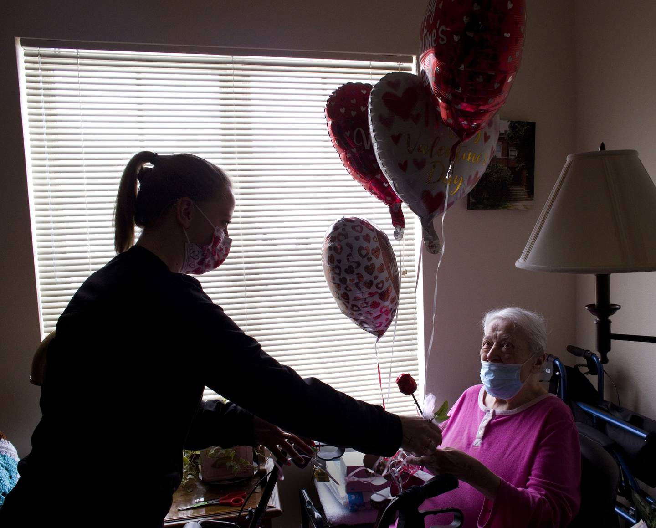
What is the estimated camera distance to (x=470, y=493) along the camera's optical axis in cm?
152

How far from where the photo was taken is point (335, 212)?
2428mm

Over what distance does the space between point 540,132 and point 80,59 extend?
7.60 ft

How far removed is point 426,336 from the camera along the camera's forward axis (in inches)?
98.3

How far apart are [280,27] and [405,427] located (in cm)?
192

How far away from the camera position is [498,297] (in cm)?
252

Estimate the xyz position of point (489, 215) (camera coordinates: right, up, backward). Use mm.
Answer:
(853, 256, -2465)

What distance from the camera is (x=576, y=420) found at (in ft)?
7.20

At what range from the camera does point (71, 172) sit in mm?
2152

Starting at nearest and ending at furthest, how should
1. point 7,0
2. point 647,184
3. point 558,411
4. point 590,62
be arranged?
point 647,184
point 558,411
point 7,0
point 590,62

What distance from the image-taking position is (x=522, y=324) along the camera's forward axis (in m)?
1.68

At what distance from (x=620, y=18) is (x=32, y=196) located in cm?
283

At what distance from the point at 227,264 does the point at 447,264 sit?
3.72 feet

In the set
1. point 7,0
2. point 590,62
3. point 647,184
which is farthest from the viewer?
point 590,62

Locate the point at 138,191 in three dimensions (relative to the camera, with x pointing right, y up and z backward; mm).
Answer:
(-489, 187, -1200)

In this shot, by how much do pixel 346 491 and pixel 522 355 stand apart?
85 cm

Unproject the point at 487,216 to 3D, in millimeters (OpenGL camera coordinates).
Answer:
(842, 253, -2463)

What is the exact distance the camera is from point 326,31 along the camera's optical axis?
2266mm

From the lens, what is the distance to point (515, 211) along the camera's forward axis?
8.18 feet

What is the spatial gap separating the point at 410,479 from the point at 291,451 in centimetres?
54

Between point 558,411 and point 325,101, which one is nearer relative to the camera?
point 558,411

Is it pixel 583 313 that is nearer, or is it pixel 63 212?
pixel 63 212

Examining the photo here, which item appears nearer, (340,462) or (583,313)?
(340,462)
